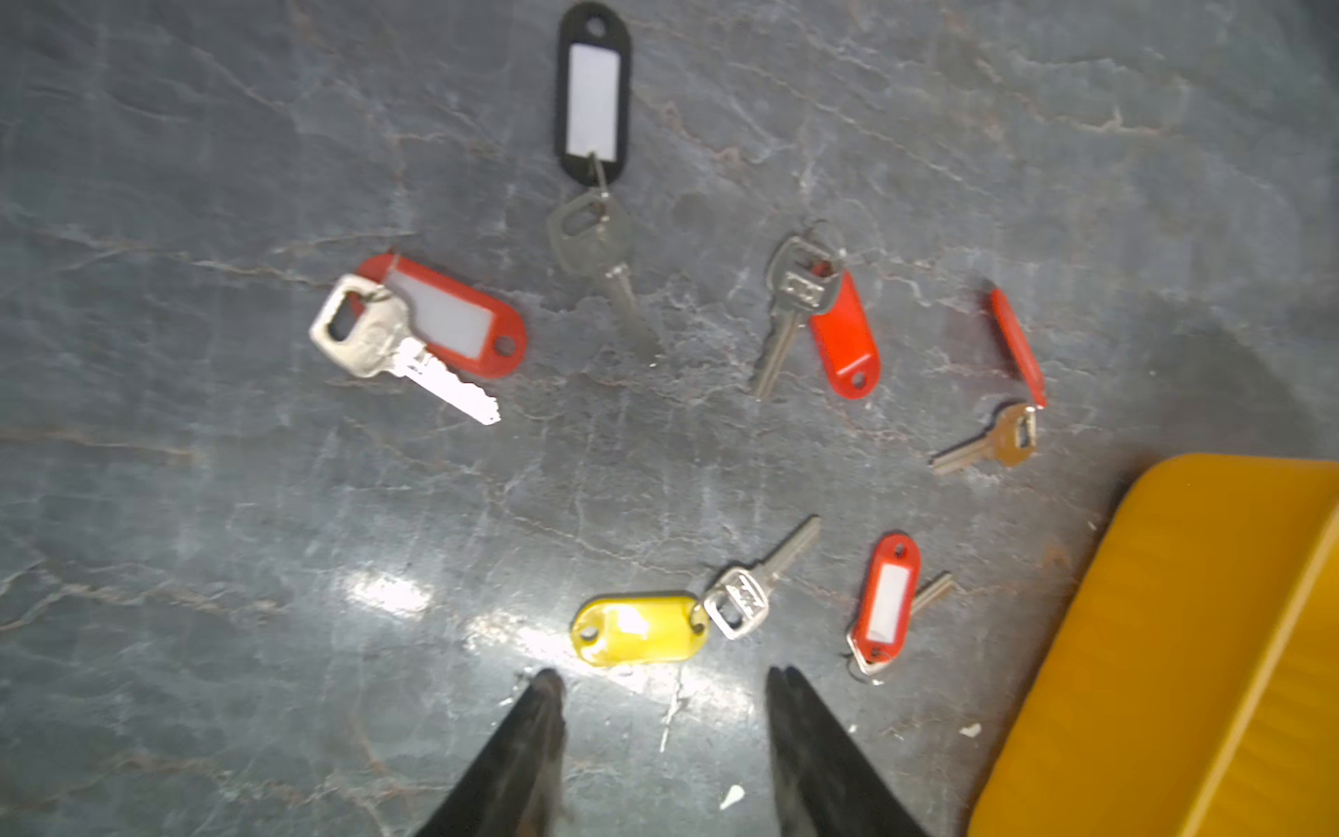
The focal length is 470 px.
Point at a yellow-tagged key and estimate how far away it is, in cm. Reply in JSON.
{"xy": [653, 629], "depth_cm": 16.5}
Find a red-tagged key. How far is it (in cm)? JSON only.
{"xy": [471, 329], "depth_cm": 13.9}
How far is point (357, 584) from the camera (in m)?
0.141
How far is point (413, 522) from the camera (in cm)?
14.3
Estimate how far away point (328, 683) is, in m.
0.142
